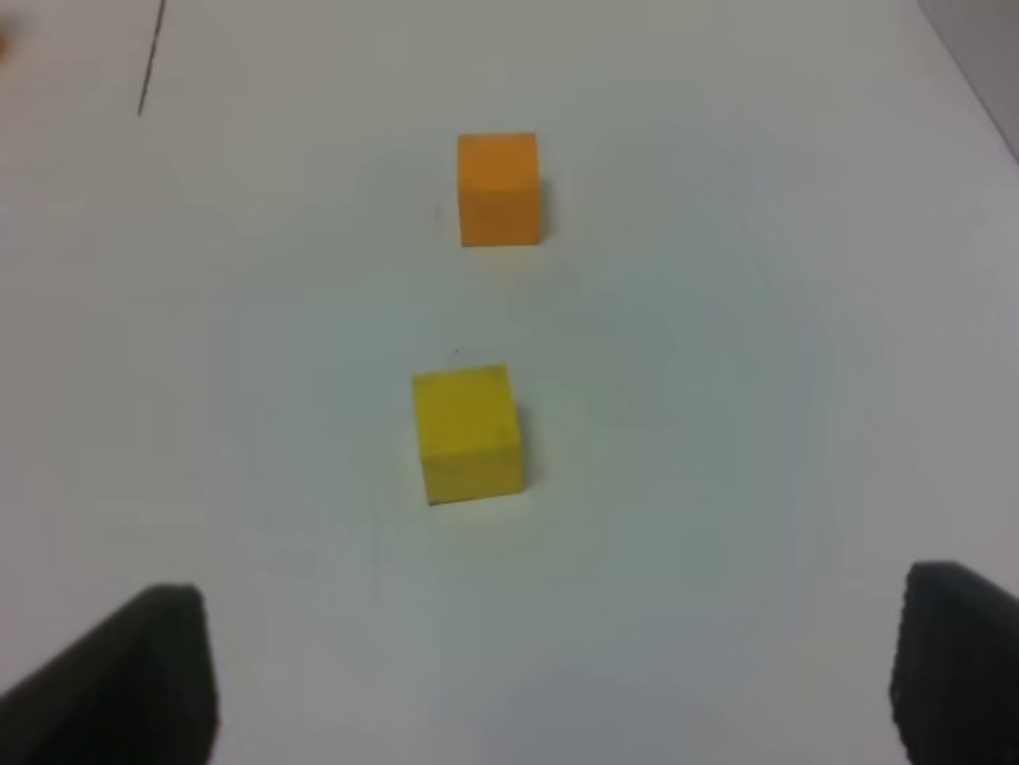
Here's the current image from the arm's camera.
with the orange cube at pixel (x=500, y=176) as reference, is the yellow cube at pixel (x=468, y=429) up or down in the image down
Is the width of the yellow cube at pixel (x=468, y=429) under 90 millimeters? yes
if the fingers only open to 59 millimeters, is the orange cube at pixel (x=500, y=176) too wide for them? no
